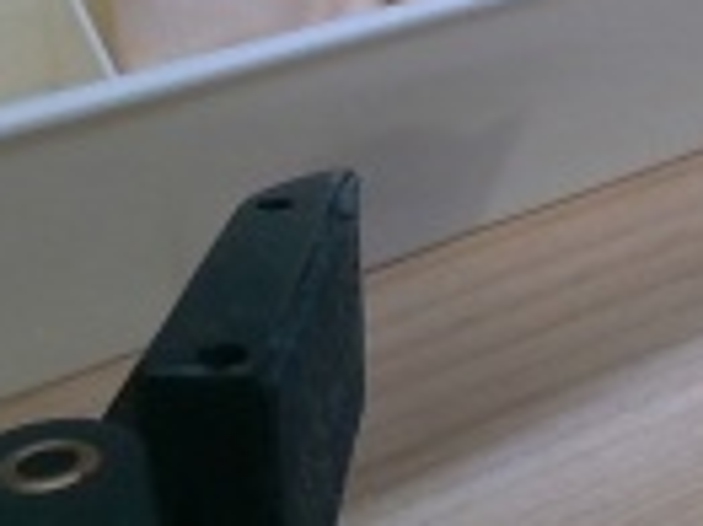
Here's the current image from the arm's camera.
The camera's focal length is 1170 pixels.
**Question:** Which is the more faraway one, the surface at (211,34) or the surface at (678,367)?
**Answer:** surface at (678,367)

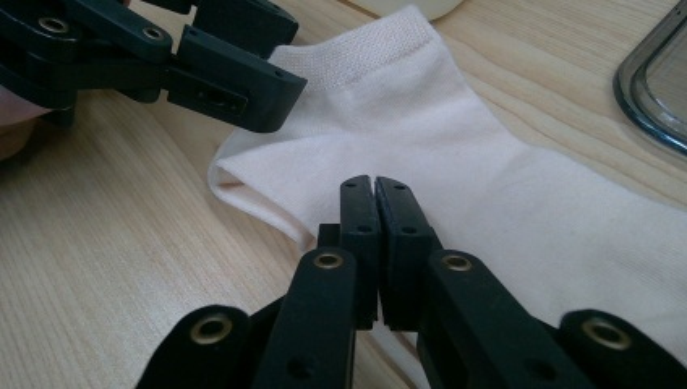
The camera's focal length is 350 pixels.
**Question:** Which is the more faraway one, the surface at (268,127) or the surface at (151,229)?
**Answer:** surface at (151,229)

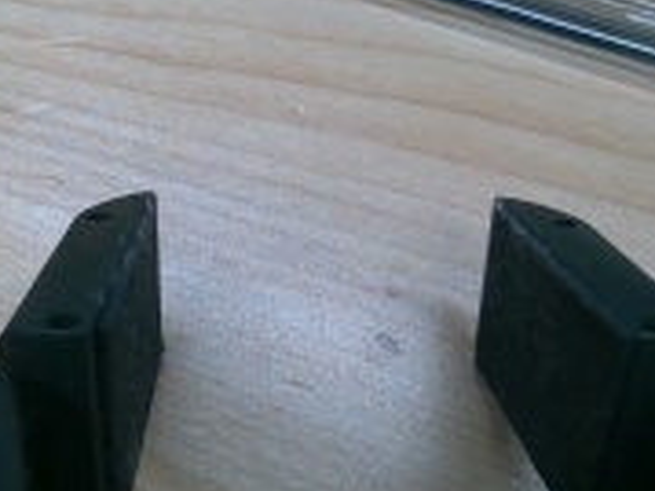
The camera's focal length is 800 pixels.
**Question:** Which is the more faraway one, the surface at (616,42) or the surface at (378,434)?
**Answer:** surface at (616,42)

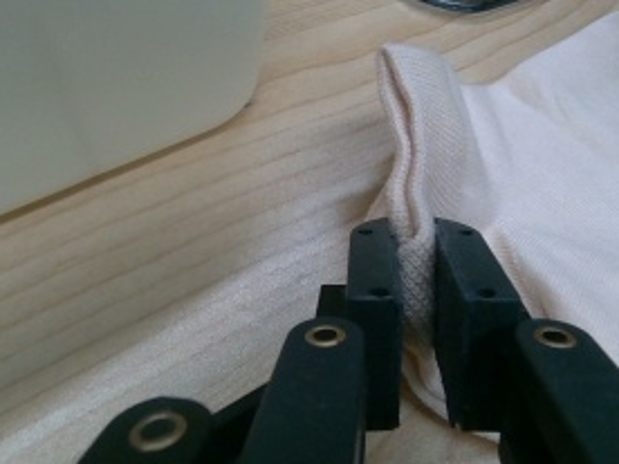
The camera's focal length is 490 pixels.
**Question:** Which is the more faraway one, the surface at (19,146) or the surface at (364,133)?
**Answer:** surface at (364,133)

